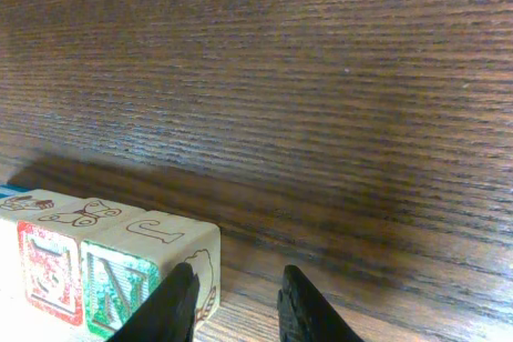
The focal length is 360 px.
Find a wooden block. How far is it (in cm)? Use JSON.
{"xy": [131, 254], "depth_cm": 9.4}
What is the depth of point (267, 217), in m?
0.108
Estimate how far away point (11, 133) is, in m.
0.164
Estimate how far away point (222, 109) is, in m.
0.111
